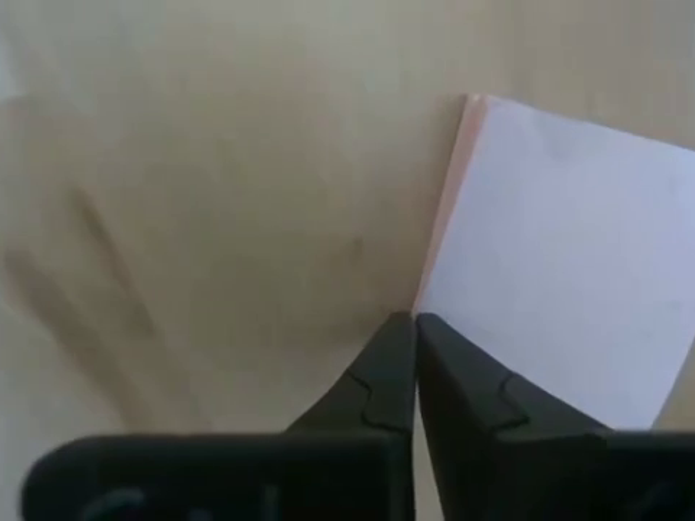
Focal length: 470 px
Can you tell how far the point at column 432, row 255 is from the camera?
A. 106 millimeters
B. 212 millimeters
A

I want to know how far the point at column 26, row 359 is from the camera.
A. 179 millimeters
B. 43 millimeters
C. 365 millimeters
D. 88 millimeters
D

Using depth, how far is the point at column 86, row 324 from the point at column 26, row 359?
12 millimeters

